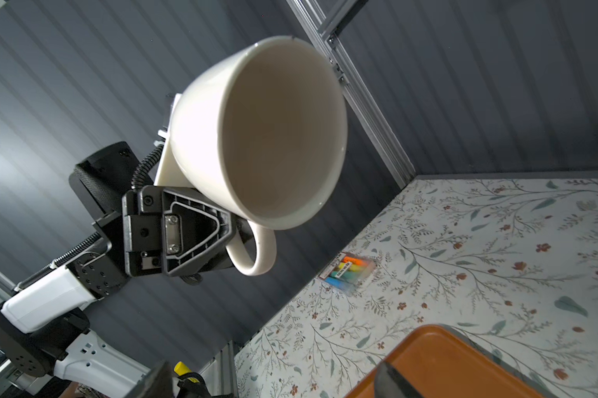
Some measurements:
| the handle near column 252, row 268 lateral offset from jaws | Left by 0.4 in. |
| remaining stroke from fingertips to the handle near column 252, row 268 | 2.6 in. |
